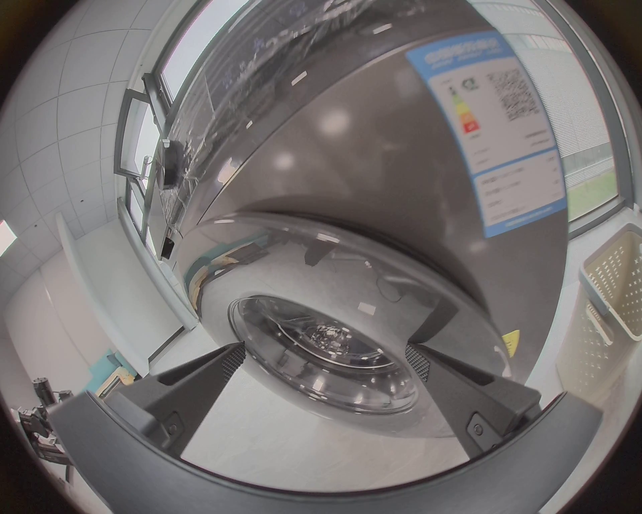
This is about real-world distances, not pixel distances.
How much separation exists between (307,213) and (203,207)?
12.7 cm

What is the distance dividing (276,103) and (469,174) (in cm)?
12.3

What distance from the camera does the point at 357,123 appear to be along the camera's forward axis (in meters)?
0.082

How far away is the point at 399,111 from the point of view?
0.070 meters

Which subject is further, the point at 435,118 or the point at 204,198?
the point at 204,198

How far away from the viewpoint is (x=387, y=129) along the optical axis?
7.8cm

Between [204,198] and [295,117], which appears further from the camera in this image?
[204,198]

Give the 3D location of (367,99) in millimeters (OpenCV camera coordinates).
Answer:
(25, -85, 72)

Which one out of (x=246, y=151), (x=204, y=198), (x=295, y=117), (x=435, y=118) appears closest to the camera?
(x=435, y=118)

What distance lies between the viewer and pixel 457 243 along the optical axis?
0.092m

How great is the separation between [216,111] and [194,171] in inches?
2.56

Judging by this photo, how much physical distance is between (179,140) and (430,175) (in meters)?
0.230

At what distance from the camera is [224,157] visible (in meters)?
0.121

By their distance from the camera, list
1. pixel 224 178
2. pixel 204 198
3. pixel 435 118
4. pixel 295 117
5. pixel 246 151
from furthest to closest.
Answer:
pixel 204 198, pixel 224 178, pixel 246 151, pixel 295 117, pixel 435 118

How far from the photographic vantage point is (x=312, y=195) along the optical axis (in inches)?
4.53

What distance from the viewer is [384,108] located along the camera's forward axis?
0.072m

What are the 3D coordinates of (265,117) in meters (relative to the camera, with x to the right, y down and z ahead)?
(-0.038, -0.094, 0.095)

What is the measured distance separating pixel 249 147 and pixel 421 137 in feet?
0.375

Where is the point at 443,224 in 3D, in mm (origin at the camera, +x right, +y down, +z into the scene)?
(73, -19, 91)

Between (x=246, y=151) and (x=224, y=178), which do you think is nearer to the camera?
(x=246, y=151)

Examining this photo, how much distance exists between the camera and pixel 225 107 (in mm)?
96

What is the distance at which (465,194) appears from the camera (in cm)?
7.7
